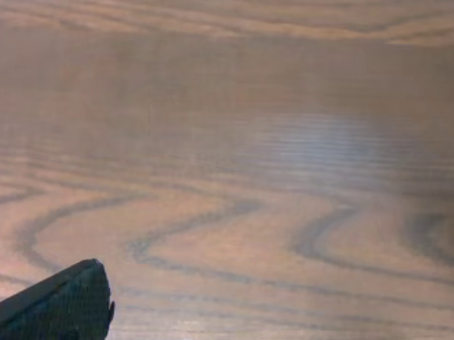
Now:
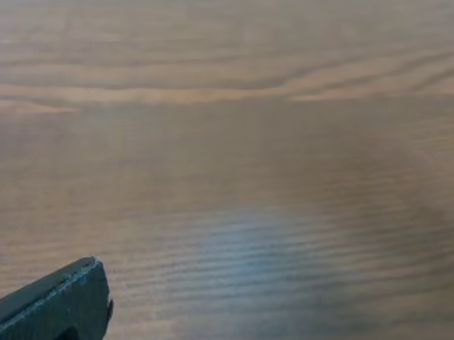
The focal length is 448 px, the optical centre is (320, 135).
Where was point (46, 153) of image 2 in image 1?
[234, 65]
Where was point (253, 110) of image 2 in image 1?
[362, 49]
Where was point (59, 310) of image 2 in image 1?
on the gripper
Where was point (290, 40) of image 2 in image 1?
out of view
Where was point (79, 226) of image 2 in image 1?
[256, 114]
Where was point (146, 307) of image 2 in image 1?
[293, 164]
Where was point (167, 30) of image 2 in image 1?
out of view
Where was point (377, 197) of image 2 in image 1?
[435, 120]
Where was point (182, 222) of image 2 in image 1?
[313, 119]
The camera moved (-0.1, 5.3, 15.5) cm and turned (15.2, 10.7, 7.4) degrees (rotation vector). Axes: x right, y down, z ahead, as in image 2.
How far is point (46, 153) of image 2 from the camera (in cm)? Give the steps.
In image 1: (234, 65)
Lens distortion: small
Corrected for the turn = (234, 65) rotated by (-15.2, -10.7, -7.4) degrees = (142, 202)
Shift in x = 142 - 46 = 96 px
Pixels from centre = 142 - 320 = -178 px
Depth = (focal length · move right - pixels from centre · move ahead) / shift = (448 · (-0.1) - (-178) · 15.5) / 96 = (-44.8 - (-2759)) / 96 = 2714.2 / 96 = 28.3 cm
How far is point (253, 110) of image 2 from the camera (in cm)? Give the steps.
In image 1: (362, 49)
Lens distortion: small
Corrected for the turn = (362, 49) rotated by (-15.2, -10.7, -7.4) degrees = (274, 170)
Shift in y = 170 - 110 = 60 px
Pixels from centre = 170 - 135 = 35 px
Depth = (focal length · move down - pixels from centre · move ahead) / shift = (448 · 5.3 - 35 · 15.5) / 60 = (2374.4 - 542.5) / 60 = 1831.9 / 60 = 30.5 cm
